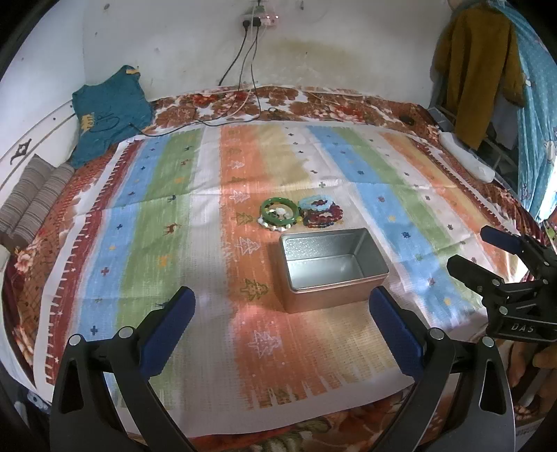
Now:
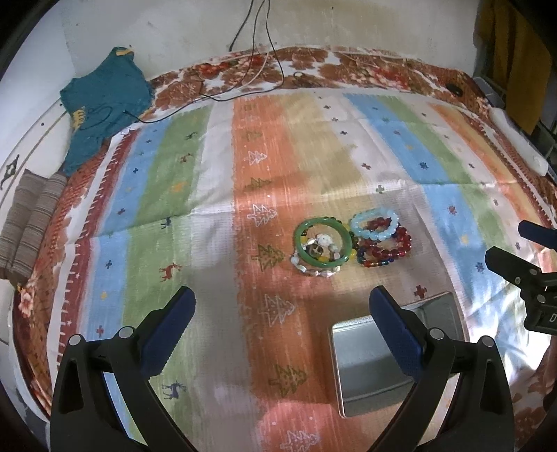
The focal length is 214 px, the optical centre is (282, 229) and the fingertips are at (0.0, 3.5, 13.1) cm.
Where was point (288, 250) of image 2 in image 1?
[256, 215]
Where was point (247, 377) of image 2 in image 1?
[224, 286]
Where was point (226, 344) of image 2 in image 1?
[211, 265]
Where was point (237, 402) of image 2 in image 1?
[216, 306]
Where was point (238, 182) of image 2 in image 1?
[224, 178]
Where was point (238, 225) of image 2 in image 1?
[223, 201]
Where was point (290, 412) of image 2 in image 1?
[256, 315]
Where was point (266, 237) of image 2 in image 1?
[242, 208]
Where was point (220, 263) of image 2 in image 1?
[209, 221]
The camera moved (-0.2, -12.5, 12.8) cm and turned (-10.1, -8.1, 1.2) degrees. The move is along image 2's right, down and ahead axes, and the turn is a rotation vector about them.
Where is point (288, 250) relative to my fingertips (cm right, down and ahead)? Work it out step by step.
In image 1: (256, 215)
Lens distortion: small
Without the rotation = (256, 215) rotated by (10.1, 8.1, -1.2) degrees = (285, 177)
Parallax in y = 177 - 250 = -73 px
Pixels from centre = 177 - 229 = -52 px
Depth = (focal length * move down - pixels from centre * move ahead) / parallax = (214 * (-12.5) - (-52) * 12.8) / (-73) = (-2675 - (-665.6)) / (-73) = -2009.4 / (-73) = 27.5 cm
Right of the camera = (x - centre x) * depth / focal length = (288 - 282) * 27.5 / 214 = 0.8 cm
Down from the camera = (y - centre y) * depth / focal length = (250 - 229) * 27.5 / 214 = 2.7 cm
From the fingertips = (right, down, depth) - fingertips = (0.8, 2.7, 27.5) - (0.0, 3.5, 13.1) = (0.8, -0.8, 14.4) cm
Between the fingers? no
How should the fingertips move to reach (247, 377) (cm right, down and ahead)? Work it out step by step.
In image 1: (224, 286)
Lens distortion: too large to triangulate
Depth by eye: about 18.5 cm
Right of the camera: about -3.7 cm
Down from the camera: about 15.7 cm
From the fingertips = (right, down, depth) - fingertips = (-3.7, 15.7, 18.5) - (0.0, 3.5, 13.1) = (-3.7, 12.2, 5.4) cm
Between the fingers? no
